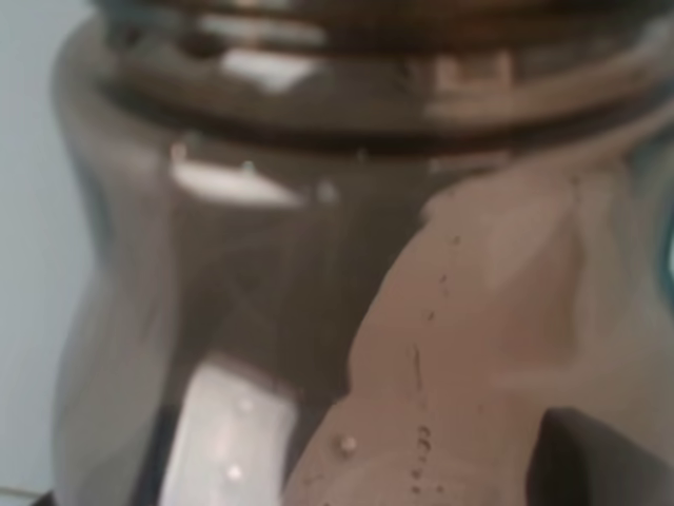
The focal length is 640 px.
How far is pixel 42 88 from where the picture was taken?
327 millimetres

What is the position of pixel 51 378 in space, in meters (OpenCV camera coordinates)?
(-0.165, 0.075, 0.376)

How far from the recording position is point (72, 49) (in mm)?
329

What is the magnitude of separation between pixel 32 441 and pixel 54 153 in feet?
0.571

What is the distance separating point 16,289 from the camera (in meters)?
0.349

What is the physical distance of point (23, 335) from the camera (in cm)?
36.0

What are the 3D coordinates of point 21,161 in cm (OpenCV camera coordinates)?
(-16.0, -4.5, 33.0)

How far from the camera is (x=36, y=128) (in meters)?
0.328

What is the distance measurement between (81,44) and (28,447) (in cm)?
23.4

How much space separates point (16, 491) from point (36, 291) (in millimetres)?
128

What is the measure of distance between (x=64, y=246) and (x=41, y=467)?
14.3 centimetres

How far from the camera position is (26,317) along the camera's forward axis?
357 millimetres

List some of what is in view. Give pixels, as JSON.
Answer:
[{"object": "bottle", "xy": [317, 264]}]

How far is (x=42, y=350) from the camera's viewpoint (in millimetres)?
368

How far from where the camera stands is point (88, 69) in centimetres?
33.0
